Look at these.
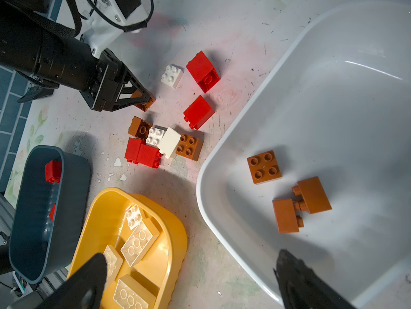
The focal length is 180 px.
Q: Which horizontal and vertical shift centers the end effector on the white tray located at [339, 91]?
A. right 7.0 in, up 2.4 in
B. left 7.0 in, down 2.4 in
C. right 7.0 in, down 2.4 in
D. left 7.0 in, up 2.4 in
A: A. right 7.0 in, up 2.4 in
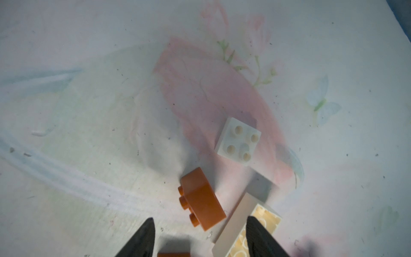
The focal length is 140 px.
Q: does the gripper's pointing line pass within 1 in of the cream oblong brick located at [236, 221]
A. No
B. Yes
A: A. No
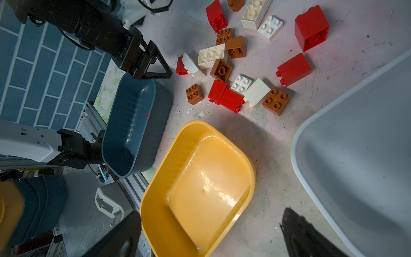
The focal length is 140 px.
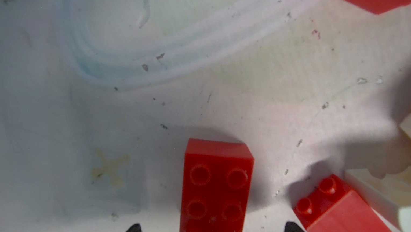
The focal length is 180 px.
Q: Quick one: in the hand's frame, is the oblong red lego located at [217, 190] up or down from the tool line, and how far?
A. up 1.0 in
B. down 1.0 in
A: A. up 1.0 in
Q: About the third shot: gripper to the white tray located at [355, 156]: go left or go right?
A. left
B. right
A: B. right
